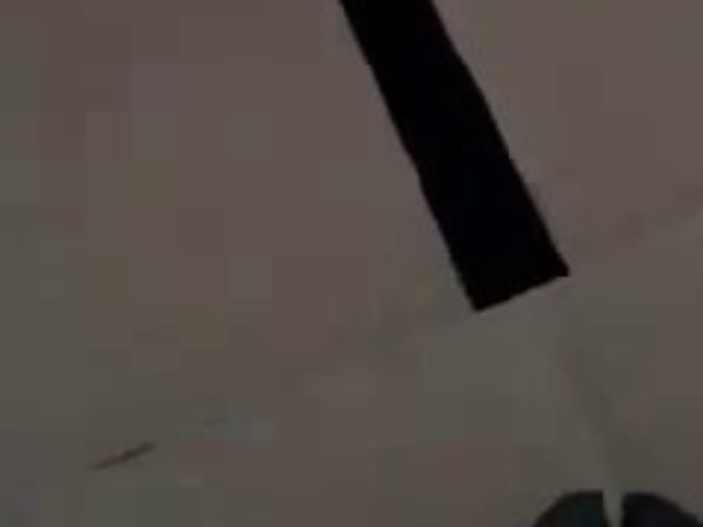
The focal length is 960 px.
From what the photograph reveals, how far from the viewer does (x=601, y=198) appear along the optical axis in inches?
4.85

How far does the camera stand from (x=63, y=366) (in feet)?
0.393

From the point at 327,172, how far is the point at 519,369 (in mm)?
37

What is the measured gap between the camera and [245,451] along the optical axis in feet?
0.369

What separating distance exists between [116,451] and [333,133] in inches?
1.94

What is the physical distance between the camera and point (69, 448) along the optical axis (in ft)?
0.378

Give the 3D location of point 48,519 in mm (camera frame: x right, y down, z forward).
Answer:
(-34, 29, 111)

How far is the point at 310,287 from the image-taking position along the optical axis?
0.121 m

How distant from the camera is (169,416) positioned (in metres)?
0.116

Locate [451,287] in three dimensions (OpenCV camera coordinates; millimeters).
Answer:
(13, 3, 120)

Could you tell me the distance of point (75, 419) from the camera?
0.383 feet

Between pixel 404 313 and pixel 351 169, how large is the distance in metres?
0.022

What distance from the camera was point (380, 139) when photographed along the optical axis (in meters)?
0.130

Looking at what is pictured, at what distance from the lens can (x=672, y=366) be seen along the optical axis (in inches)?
4.39

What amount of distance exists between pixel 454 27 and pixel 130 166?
48mm

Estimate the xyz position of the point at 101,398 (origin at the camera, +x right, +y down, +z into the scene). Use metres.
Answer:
(-0.029, 0.016, 0.117)

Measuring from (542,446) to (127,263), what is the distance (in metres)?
0.056

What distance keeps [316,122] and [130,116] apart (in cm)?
2.4
